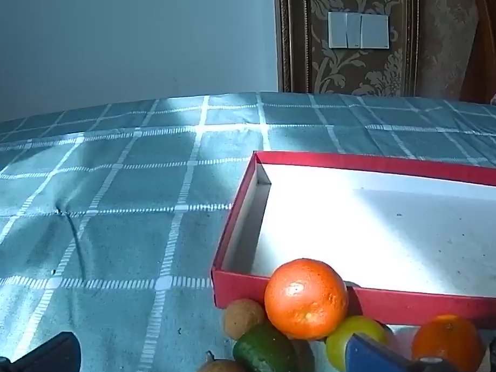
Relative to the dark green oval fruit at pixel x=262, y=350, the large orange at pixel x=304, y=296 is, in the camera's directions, 0.020 metres right, 0.029 metres up and 0.007 metres back.
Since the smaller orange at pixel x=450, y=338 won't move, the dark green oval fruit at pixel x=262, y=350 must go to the right in the image to meet it.
